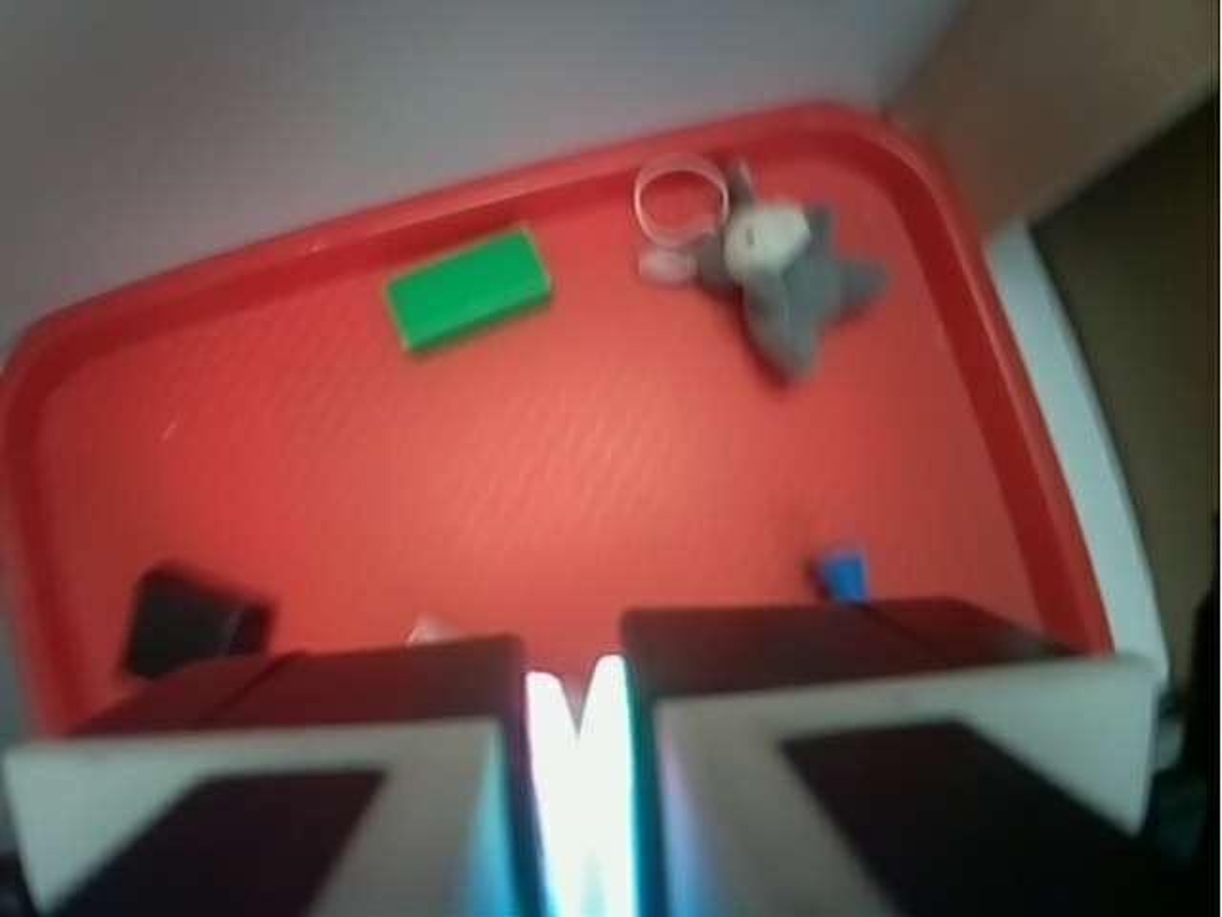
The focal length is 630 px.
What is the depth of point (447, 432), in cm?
24.8
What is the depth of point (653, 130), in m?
0.243
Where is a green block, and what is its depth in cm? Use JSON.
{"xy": [464, 291], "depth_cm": 24.7}
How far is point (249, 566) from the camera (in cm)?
24.3
